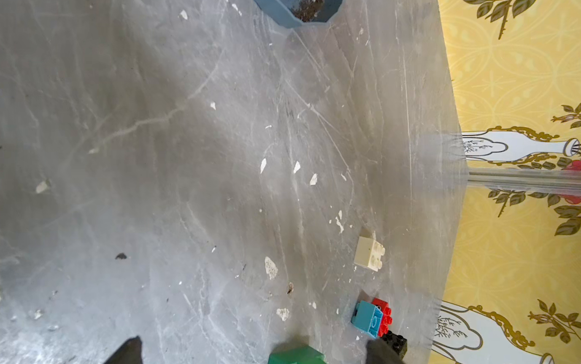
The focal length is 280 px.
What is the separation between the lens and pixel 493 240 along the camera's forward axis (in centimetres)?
85.6

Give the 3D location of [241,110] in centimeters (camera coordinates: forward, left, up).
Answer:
(19.9, 3.6, 4.7)

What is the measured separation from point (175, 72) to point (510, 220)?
97.7 cm

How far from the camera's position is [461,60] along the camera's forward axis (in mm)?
661

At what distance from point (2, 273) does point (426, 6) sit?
1.953ft

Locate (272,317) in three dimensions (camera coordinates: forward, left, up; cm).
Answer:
(24.3, 1.7, -11.1)

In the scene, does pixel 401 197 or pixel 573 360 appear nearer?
pixel 401 197

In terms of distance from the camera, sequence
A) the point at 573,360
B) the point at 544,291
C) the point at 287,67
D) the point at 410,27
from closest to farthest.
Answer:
the point at 287,67 < the point at 410,27 < the point at 573,360 < the point at 544,291

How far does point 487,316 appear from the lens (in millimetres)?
775

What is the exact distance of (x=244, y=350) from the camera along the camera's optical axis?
0.217m

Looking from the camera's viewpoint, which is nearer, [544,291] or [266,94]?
[266,94]

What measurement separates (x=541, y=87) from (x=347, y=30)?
0.569m

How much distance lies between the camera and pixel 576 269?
0.755m

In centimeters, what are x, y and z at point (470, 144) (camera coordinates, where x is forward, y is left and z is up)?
(86.3, -48.1, 9.2)

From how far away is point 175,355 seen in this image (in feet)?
0.550

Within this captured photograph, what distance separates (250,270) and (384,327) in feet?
0.873

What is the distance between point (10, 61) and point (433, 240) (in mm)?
697

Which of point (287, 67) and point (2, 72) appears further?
point (287, 67)

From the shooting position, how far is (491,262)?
0.831 metres

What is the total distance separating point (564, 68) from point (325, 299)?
64.1 cm

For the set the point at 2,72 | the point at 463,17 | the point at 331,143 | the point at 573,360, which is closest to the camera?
the point at 2,72

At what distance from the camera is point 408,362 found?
58.3 cm

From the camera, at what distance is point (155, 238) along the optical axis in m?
0.153
